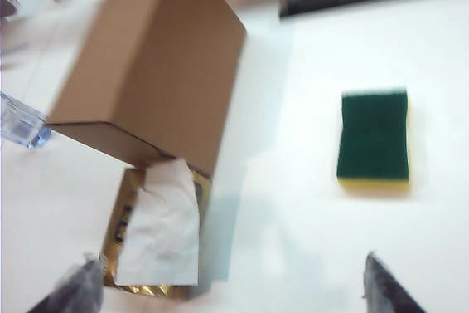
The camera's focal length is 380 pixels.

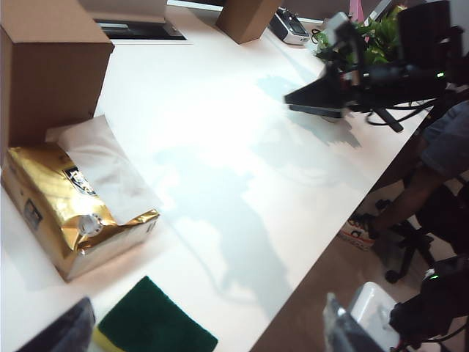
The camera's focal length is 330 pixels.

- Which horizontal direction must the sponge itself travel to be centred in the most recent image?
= right
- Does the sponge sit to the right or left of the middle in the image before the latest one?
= right
